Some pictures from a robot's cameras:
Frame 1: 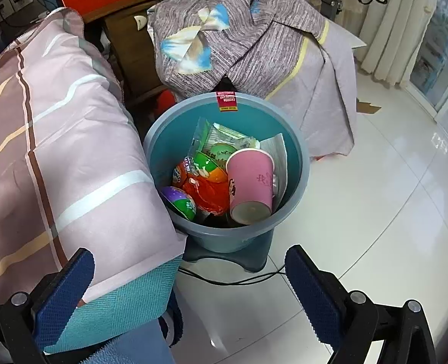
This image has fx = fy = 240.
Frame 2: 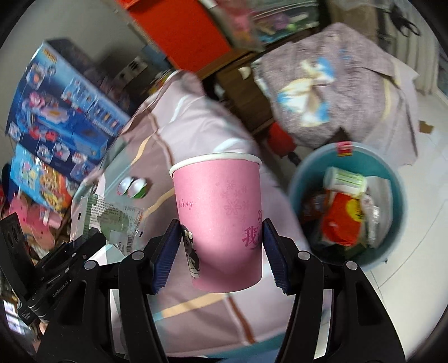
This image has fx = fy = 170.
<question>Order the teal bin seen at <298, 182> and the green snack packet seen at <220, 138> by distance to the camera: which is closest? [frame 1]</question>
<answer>the teal bin</answer>
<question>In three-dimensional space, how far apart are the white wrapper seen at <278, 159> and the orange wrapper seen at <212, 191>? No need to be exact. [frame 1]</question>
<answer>roughly 4 in</answer>
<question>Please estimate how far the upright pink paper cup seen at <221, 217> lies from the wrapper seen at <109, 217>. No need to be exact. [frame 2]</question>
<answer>roughly 7 in</answer>
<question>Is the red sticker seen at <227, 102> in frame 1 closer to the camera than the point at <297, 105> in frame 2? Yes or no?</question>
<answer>no</answer>
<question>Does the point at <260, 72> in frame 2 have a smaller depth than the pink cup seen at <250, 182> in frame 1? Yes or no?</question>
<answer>no</answer>
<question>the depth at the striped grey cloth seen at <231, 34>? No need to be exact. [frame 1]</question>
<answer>roughly 14 in</answer>
